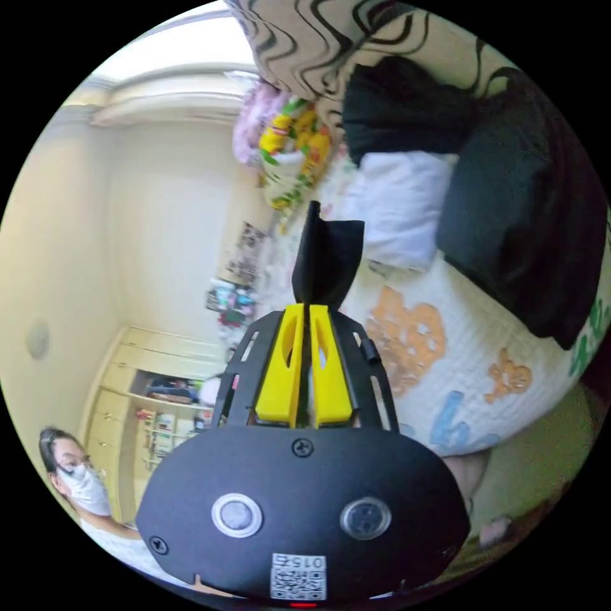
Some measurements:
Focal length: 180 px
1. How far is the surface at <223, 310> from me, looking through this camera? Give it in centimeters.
About 193.4 cm from the camera.
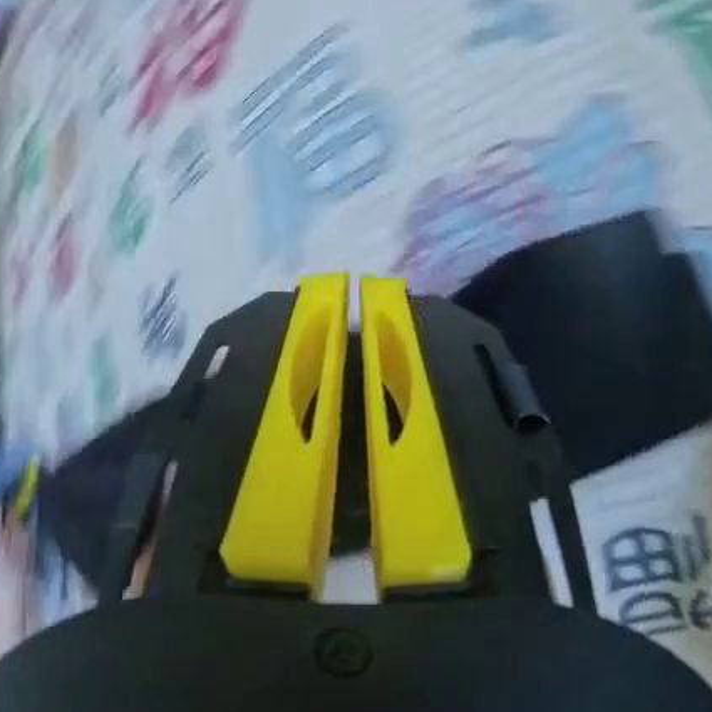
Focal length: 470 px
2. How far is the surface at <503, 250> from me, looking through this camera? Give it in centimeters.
About 24.6 cm from the camera.
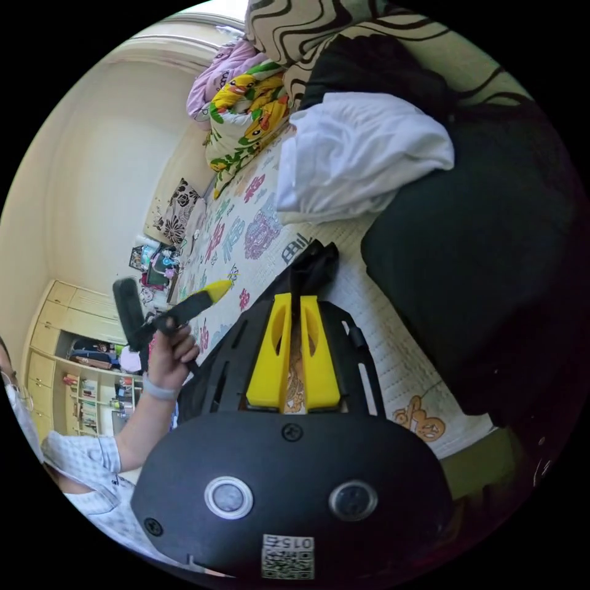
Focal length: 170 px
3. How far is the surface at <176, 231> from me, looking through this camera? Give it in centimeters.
About 125.5 cm from the camera.
